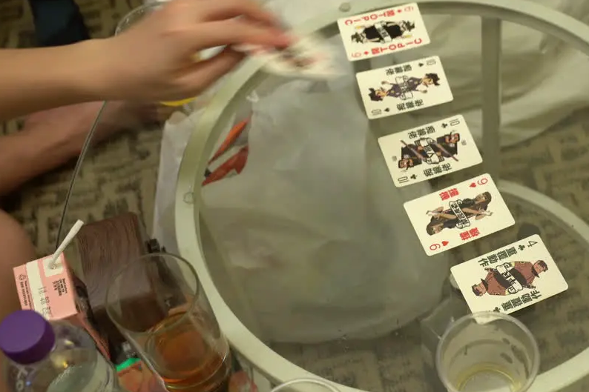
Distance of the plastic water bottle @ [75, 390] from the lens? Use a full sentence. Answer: The scene depth at the plastic water bottle @ [75, 390] is 31.0 inches.
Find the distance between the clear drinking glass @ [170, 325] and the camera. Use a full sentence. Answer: The range from the camera to the clear drinking glass @ [170, 325] is 31.9 inches.
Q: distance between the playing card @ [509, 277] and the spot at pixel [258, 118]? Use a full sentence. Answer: The direct distance between the playing card @ [509, 277] and the spot at pixel [258, 118] works out to 11.9 inches.
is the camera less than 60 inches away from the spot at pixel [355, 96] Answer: Yes.
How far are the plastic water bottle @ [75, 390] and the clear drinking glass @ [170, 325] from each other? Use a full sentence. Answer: The distance of the plastic water bottle @ [75, 390] from the clear drinking glass @ [170, 325] is about 3.3 inches.
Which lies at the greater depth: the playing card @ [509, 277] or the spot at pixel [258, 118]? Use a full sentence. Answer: Comparing the playing card @ [509, 277] with the spot at pixel [258, 118], the object at greater depth is the spot at pixel [258, 118].
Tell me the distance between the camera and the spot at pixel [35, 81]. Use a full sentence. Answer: The depth of the spot at pixel [35, 81] is 35.2 inches.
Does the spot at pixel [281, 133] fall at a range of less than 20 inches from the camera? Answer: No.
